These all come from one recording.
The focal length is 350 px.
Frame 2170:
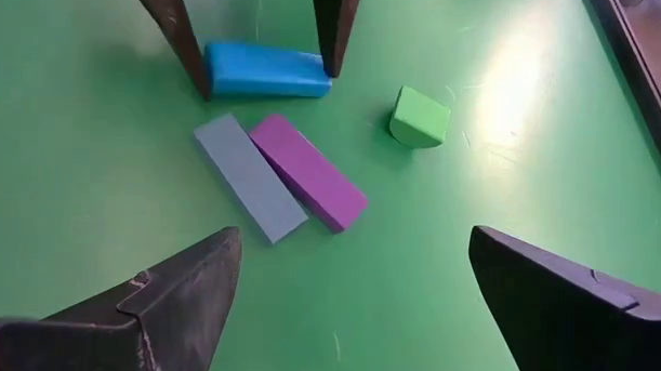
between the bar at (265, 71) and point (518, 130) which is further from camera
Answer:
point (518, 130)
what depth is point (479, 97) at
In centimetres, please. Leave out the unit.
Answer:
29.6
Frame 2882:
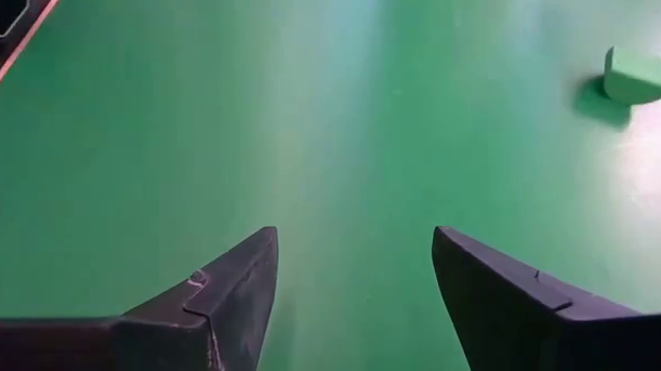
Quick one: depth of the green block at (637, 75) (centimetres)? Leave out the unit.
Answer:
22.6
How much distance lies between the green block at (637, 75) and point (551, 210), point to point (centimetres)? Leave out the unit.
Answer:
12.1
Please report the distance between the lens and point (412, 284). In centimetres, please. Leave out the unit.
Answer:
16.5
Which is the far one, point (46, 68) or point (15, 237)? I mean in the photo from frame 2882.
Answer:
point (46, 68)
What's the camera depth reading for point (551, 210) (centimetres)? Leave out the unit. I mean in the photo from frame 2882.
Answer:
19.2
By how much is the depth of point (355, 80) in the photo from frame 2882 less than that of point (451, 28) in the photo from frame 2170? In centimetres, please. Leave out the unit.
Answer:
8.2
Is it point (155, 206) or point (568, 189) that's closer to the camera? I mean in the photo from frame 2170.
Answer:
point (155, 206)
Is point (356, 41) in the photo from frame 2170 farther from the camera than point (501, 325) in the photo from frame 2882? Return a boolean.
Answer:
True
